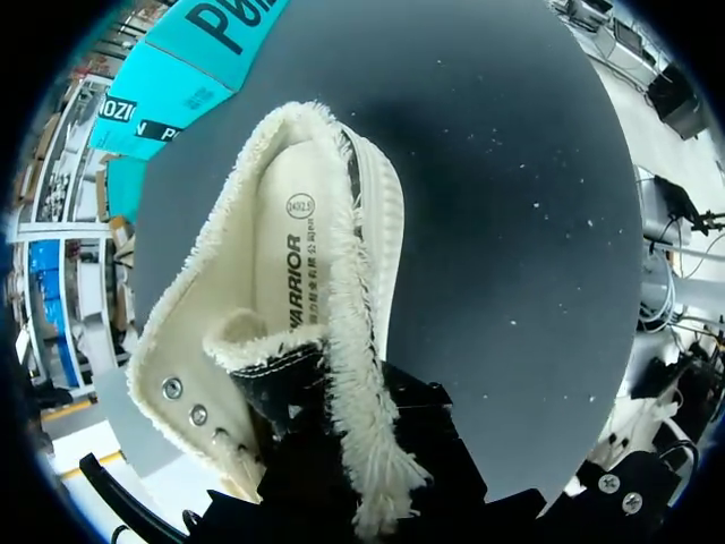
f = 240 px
front-most of pixel x=210, y=197, the cream canvas shoe at x=297, y=243: The cream canvas shoe at x=297, y=243.
camera-to-pixel x=323, y=101 distance: 5.9 in.
foreground pick, pixel x=222, y=102 vs pixel x=402, y=296: Pixel x=402, y=296.
camera-to-pixel x=485, y=449 distance: 4.9 in.
pixel x=434, y=380 camera depth: 5.3 in.
Distance (pixel x=210, y=197, the cream canvas shoe at x=297, y=243): 6.4 in.
straight-line distance pixel x=323, y=101 to pixel x=416, y=266: 5.8 in.
